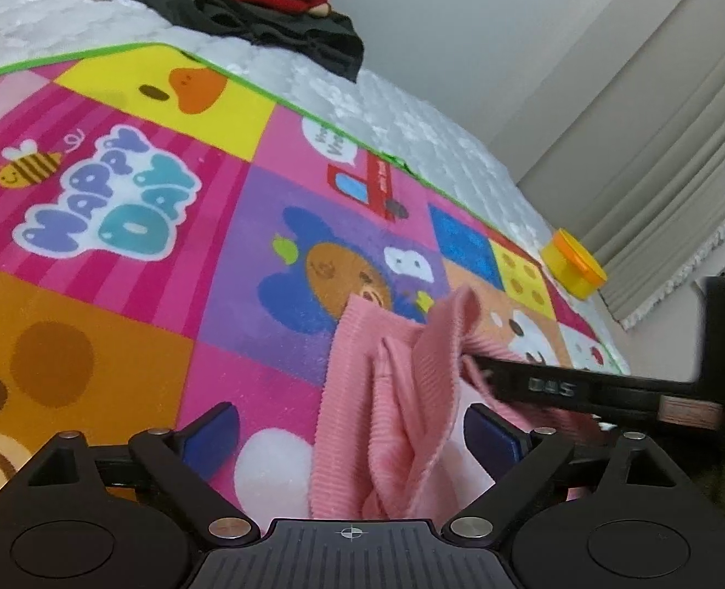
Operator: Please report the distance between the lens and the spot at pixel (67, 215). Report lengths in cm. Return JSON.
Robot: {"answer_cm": 18.4}
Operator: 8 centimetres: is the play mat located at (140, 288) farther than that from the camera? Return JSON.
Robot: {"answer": true}
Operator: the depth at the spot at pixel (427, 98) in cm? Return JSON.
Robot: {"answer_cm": 118.4}
